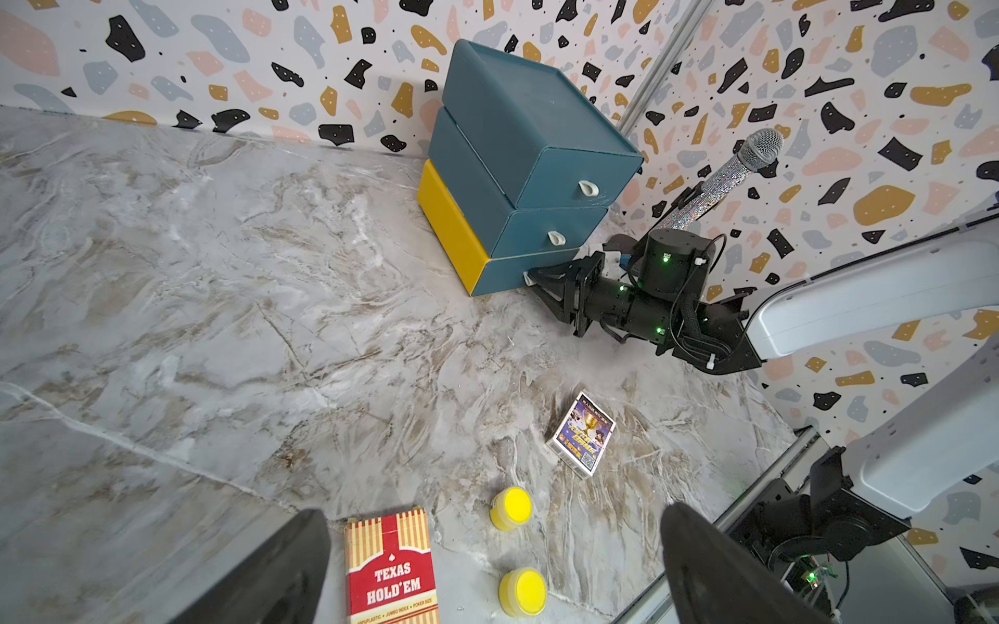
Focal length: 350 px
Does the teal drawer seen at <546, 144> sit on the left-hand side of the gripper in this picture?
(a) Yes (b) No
b
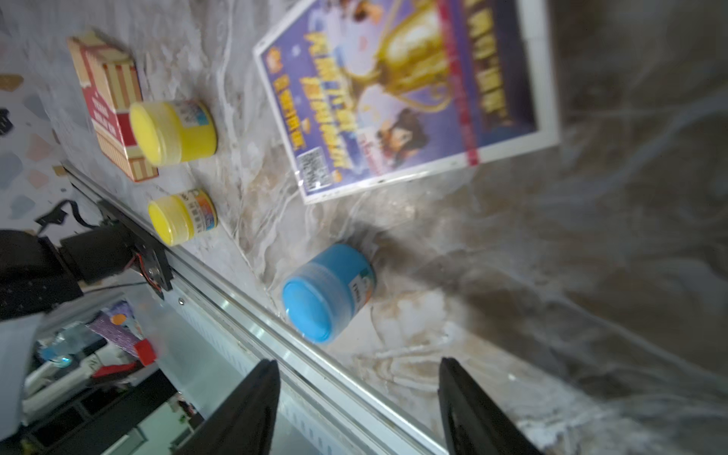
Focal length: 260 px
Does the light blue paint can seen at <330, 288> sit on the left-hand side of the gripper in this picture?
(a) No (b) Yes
b
